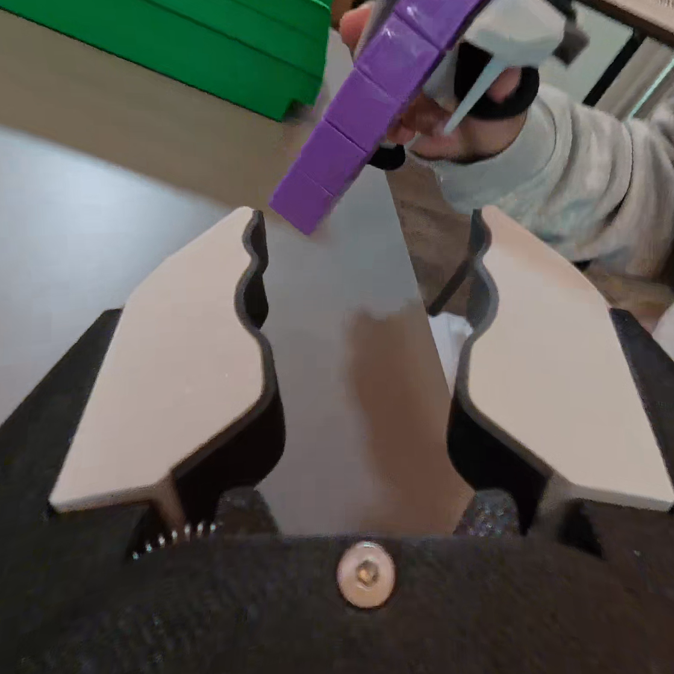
Query: Which is nearer to the camera, would you say: the spot at pixel [379, 244] or the spot at pixel [24, 476]?
Result: The spot at pixel [24, 476].
Query: Which is nearer to the camera, would you say: the spot at pixel [391, 234] or the spot at pixel [277, 503]?
Result: The spot at pixel [277, 503].
Query: Which is nearer to the camera, would you say: the spot at pixel [219, 341] or the spot at pixel [617, 87]?
Result: The spot at pixel [219, 341].
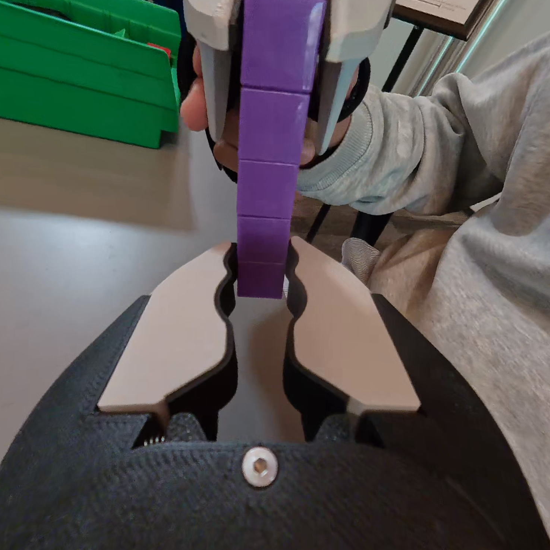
Query: Which is nearer to the camera, would you say: the spot at pixel [379, 74] or the spot at pixel [497, 287]?
Result: The spot at pixel [497, 287].
Query: Which is nearer to the camera, would you say: the spot at pixel [267, 428] or the spot at pixel [61, 69]?
Result: The spot at pixel [267, 428].
Query: Which is nearer to the camera, would you say: the spot at pixel [168, 222] or the spot at pixel [300, 253]?
Result: The spot at pixel [300, 253].
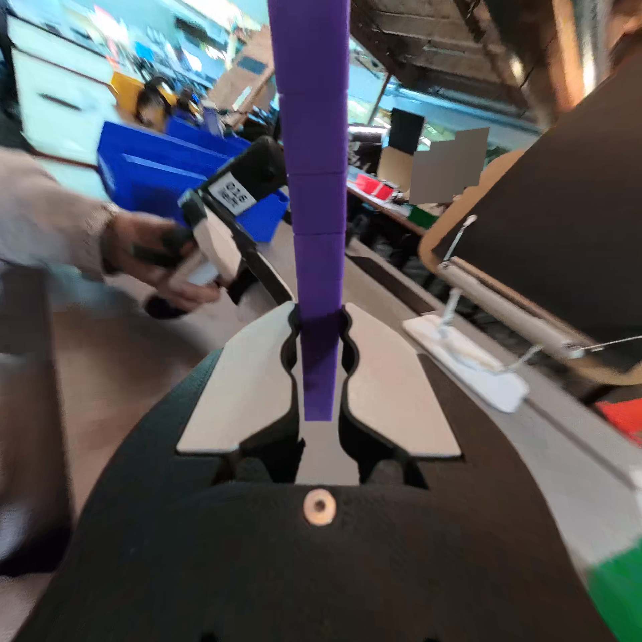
Query: Which is nearer to the camera, would you say: the spot at pixel [109, 167] or the spot at pixel [534, 3]?
Result: The spot at pixel [109, 167].
Query: Which is nearer to the camera, would you say: the spot at pixel [502, 217] or the spot at pixel [411, 250]?
Result: The spot at pixel [502, 217].
Query: Which is nearer to the camera, would you say: the spot at pixel [370, 323] or the spot at pixel [99, 87]?
Result: The spot at pixel [370, 323].
